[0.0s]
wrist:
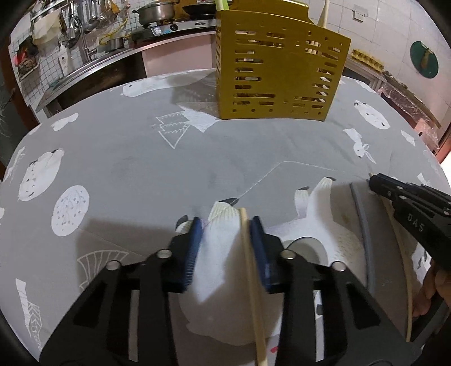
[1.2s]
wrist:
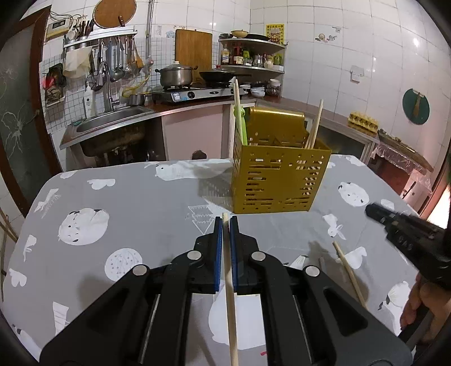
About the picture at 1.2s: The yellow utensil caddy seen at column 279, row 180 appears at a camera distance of 10 inches.
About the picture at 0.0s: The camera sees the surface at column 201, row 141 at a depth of 7 inches.
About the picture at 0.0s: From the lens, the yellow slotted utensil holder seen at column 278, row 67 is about 6 inches away.
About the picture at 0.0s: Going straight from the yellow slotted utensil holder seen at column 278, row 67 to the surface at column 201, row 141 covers 5 inches.
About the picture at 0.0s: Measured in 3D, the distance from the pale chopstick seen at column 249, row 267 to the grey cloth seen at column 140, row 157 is 6 inches.
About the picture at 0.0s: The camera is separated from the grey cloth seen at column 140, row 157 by 6 inches.
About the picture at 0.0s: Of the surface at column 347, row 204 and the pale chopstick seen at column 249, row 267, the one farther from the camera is the surface at column 347, row 204.
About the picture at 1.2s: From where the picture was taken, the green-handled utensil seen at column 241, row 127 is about 10 inches away.
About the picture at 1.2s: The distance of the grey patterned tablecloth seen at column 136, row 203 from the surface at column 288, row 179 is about 11 inches.
